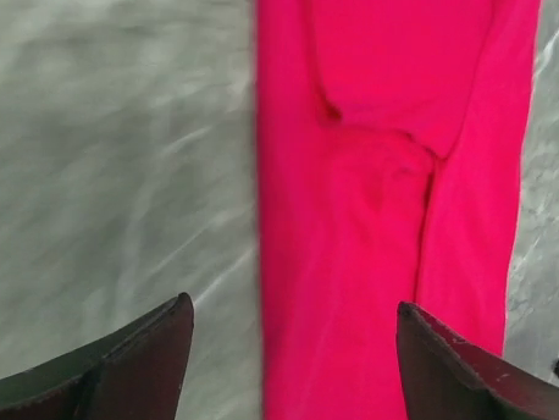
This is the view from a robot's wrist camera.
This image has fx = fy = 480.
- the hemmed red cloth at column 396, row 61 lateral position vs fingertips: Right by 54 millimetres.
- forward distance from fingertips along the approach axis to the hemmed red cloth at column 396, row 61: 192 millimetres.
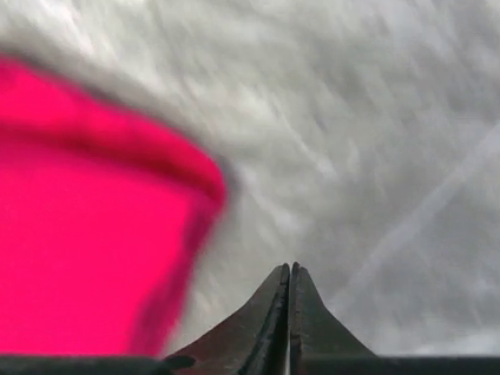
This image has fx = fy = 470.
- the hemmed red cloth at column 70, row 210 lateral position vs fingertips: Left by 67 millimetres.
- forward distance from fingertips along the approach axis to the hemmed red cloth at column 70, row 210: 10 millimetres.
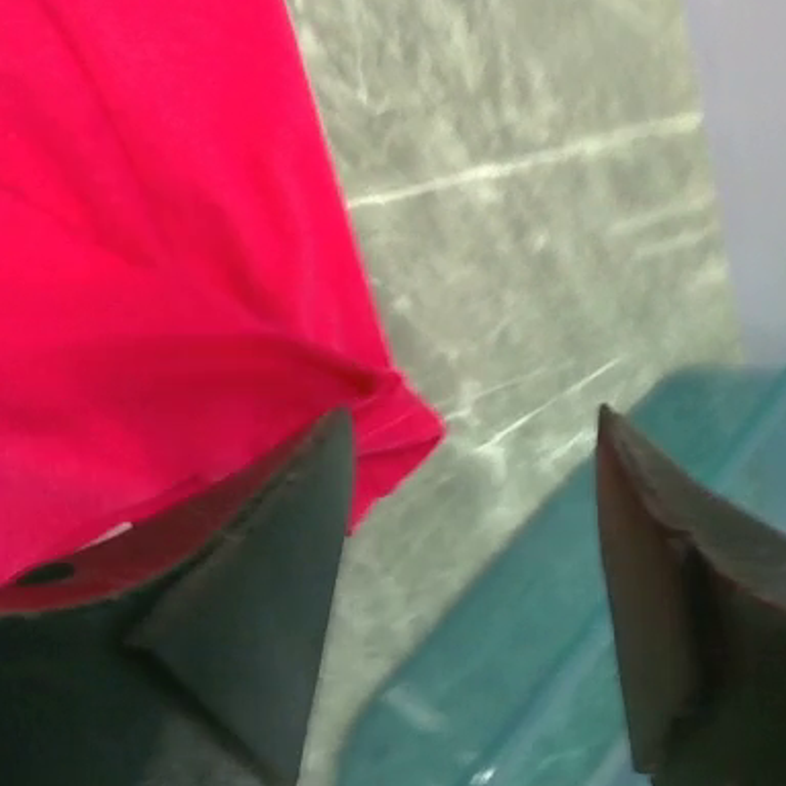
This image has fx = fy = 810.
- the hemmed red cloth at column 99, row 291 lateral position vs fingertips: Left by 104 millimetres.
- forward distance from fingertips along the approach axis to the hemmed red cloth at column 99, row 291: 66 millimetres.
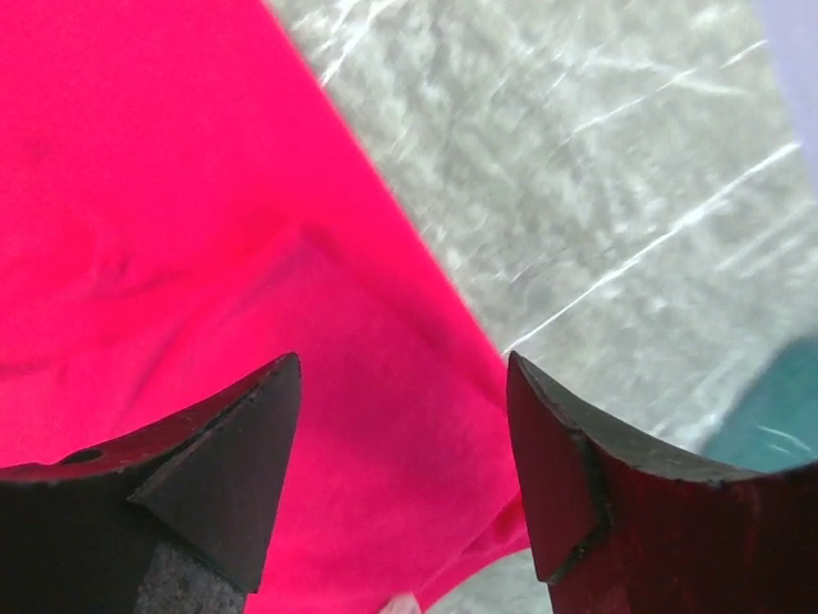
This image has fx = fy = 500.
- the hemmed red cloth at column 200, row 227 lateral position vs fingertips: Left by 67 millimetres.
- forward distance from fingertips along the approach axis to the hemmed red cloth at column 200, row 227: 43 millimetres.
